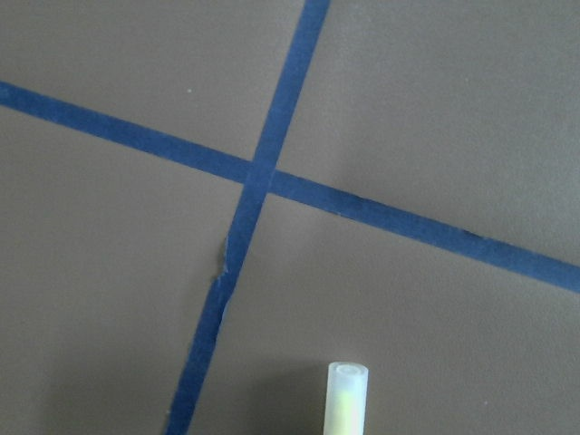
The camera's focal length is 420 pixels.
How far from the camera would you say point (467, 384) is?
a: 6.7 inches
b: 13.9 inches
a
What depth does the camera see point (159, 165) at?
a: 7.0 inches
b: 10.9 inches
a
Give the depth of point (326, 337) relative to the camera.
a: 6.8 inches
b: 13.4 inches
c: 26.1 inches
a
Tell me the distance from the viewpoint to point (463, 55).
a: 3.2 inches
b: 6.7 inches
b
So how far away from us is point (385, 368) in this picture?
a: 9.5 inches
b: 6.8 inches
b
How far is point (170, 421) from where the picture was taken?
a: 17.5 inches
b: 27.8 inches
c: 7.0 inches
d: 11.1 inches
c
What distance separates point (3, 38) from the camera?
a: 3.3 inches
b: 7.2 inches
b
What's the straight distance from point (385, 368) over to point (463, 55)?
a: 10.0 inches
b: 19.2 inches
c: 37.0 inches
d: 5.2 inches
d
